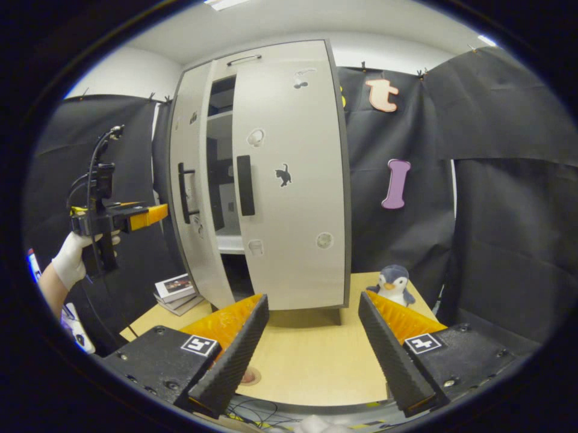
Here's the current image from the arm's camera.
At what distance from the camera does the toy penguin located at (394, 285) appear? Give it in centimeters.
Roughly 49.9cm from the viewpoint.
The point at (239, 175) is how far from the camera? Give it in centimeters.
About 42.8cm.
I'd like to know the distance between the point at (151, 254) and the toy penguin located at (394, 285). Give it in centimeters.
Roughly 129.4cm in a straight line.
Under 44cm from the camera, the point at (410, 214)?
No
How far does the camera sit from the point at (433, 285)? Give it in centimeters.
Close to 87.6cm.
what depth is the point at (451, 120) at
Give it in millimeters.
Around 586mm.
